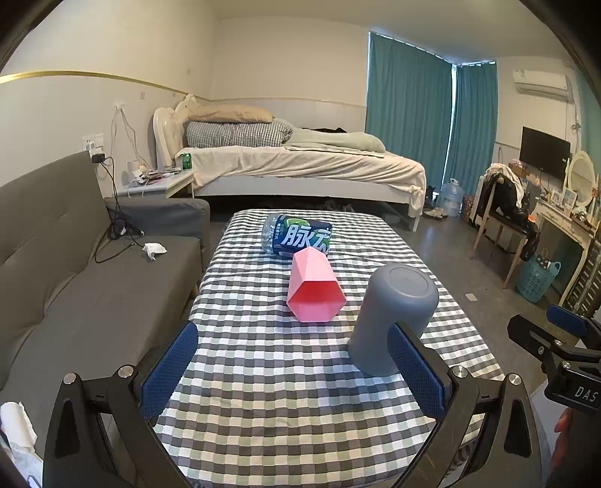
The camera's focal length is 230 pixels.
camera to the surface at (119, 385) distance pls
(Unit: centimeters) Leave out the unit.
5.2
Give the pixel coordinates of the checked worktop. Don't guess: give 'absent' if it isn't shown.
(300, 375)
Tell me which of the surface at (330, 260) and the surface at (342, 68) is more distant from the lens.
surface at (342, 68)
